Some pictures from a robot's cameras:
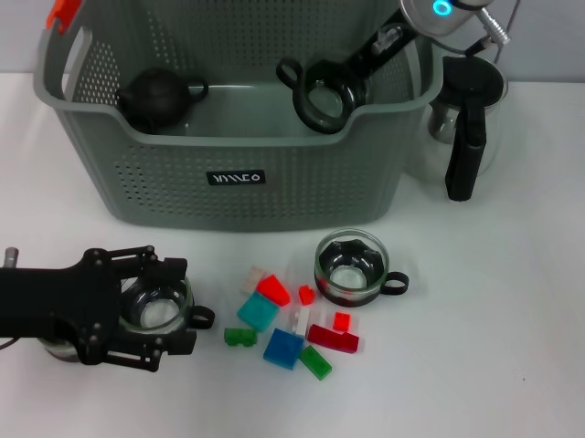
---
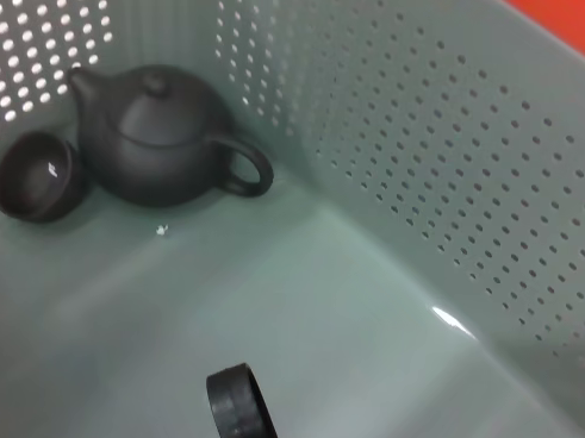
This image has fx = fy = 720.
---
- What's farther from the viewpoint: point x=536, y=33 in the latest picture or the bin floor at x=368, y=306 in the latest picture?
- The bin floor at x=368, y=306 in the latest picture
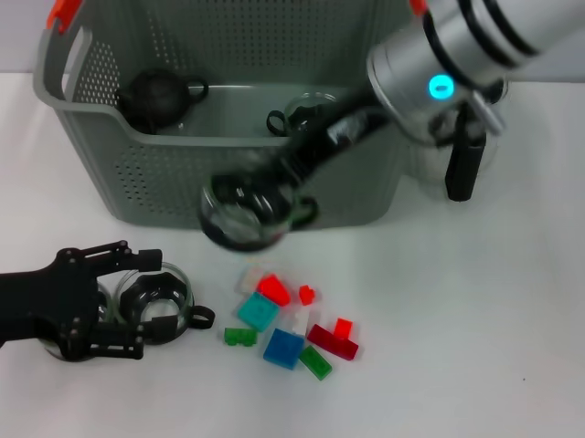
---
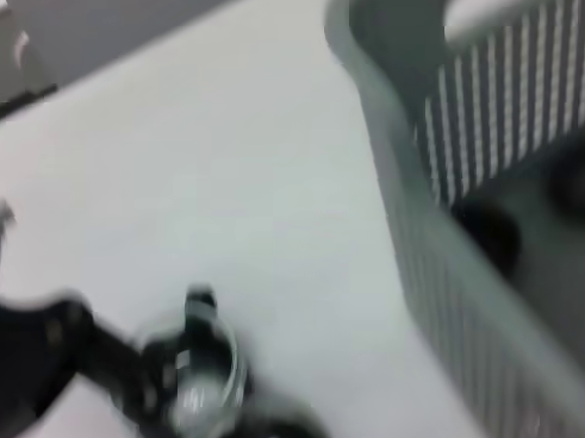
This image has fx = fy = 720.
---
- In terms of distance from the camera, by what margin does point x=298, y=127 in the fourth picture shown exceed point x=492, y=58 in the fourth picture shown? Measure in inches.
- 6.0in
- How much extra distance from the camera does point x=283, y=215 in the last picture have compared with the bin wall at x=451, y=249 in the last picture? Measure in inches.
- 9.2in
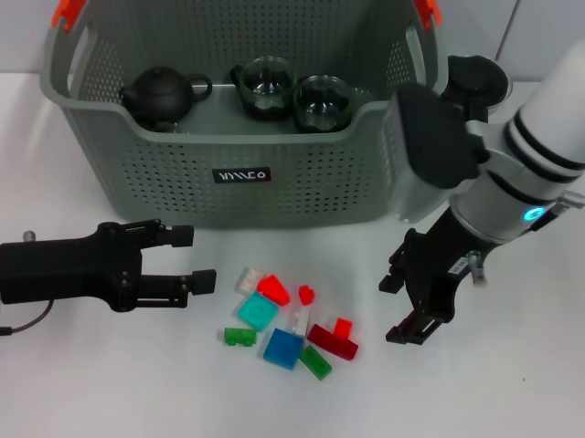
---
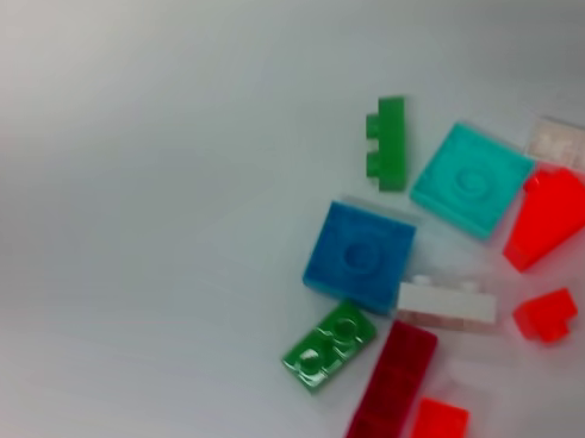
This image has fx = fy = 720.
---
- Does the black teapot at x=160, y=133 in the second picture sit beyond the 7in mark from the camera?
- Yes
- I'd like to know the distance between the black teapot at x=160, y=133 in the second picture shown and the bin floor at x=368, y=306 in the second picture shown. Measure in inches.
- 5.7in
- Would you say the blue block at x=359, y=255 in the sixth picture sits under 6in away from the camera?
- No
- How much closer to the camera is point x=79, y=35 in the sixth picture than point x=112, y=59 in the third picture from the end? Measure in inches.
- 14.1in
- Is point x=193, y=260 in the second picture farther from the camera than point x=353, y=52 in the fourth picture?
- Yes
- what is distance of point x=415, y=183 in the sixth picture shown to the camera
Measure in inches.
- 10.0in
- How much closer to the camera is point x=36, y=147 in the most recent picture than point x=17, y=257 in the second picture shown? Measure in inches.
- 3.3in
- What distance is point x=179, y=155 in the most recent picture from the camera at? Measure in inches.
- 11.2in
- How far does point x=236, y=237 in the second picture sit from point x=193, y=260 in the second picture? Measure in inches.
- 1.1in
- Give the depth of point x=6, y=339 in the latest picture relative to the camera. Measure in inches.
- 10.3in
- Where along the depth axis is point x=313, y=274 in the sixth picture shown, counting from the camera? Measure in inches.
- 9.7in
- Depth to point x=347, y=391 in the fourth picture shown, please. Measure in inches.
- 15.8in
